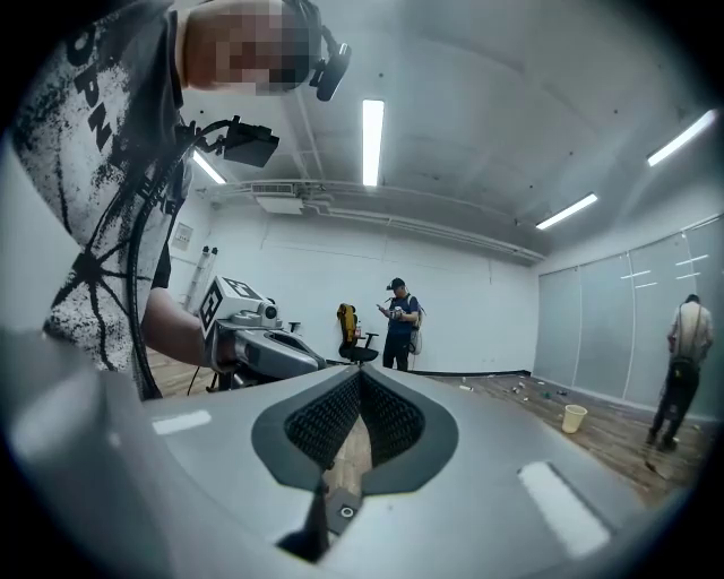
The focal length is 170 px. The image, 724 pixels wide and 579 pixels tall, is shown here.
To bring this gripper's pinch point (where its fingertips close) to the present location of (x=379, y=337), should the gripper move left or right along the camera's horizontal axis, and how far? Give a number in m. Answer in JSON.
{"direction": "right", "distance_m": 0.316}

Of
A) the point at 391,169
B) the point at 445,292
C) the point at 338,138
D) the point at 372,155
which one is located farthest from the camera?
the point at 445,292

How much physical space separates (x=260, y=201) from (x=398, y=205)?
9.303ft

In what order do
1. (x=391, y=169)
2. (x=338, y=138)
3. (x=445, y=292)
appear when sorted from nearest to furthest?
(x=338, y=138) → (x=391, y=169) → (x=445, y=292)

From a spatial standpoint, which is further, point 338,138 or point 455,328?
point 455,328

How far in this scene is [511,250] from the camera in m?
2.967

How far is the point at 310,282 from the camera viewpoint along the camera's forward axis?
10.860 ft

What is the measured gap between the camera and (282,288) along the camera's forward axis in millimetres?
3289

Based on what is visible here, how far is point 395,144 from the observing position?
230.2 centimetres

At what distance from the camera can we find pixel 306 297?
3.257 meters

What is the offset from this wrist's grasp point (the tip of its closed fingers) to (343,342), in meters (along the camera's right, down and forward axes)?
(-0.314, 0.925, 2.560)

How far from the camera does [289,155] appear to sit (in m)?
2.489

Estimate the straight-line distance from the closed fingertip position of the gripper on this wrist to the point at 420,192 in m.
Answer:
2.847

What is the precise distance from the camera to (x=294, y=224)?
139.07 inches

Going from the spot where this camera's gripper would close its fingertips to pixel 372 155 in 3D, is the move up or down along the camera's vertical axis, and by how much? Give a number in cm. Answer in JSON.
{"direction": "up", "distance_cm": 152.3}

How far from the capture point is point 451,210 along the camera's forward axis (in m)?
3.358

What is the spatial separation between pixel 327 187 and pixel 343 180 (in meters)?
0.432

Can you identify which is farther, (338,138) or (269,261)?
(269,261)

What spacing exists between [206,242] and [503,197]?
7131mm

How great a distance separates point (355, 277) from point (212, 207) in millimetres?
4279

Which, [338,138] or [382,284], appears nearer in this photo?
[338,138]

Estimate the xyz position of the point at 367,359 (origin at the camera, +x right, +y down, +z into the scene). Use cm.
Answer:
(6.3, 122.4, 256.2)

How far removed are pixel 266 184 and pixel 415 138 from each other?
2.689 metres

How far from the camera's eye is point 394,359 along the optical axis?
255.2 cm

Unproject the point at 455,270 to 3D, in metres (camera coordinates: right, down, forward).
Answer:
(1.940, -0.231, 3.336)

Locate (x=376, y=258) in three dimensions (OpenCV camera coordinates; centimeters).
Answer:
(26.1, -47.1, 339.0)

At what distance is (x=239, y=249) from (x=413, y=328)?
4.043m
